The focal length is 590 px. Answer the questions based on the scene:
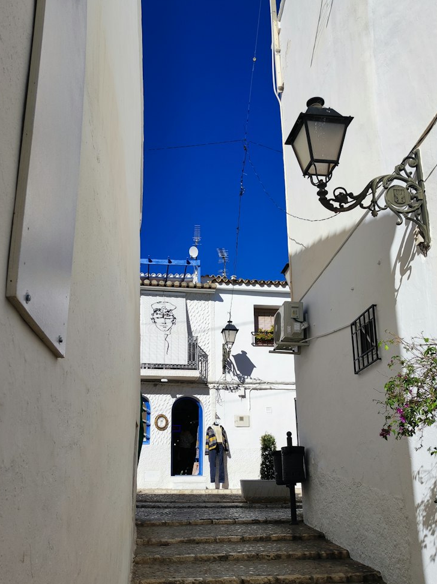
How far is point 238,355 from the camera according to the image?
17793mm

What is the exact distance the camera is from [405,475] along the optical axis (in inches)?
167

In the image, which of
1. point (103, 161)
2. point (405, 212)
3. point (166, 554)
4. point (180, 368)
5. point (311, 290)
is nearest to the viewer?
point (103, 161)

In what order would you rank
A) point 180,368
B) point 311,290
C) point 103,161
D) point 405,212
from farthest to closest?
point 180,368 → point 311,290 → point 405,212 → point 103,161

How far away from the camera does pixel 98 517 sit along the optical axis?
2.44m

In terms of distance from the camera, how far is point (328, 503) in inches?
241

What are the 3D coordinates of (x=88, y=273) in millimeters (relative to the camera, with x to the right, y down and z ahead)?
(-487, -68, 2207)

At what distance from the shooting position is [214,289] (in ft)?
60.2

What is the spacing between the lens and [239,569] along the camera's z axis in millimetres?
4956

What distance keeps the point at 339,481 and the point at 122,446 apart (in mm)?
2814

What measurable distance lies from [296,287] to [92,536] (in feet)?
20.3

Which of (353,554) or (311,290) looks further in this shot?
(311,290)

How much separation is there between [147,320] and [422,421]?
14.8 m

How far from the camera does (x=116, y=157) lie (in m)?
3.40

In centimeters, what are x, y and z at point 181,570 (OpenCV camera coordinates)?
(-32, 238, 490)

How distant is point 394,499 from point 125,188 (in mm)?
3080

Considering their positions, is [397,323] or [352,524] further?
[352,524]

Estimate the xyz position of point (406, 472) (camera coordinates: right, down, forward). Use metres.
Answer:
(1.38, 1.33, 4.21)

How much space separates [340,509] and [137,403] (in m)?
2.34

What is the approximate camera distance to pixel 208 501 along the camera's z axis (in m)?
10.8

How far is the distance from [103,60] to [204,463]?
15198 millimetres

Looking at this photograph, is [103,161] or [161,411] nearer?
[103,161]

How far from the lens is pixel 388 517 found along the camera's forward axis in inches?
179
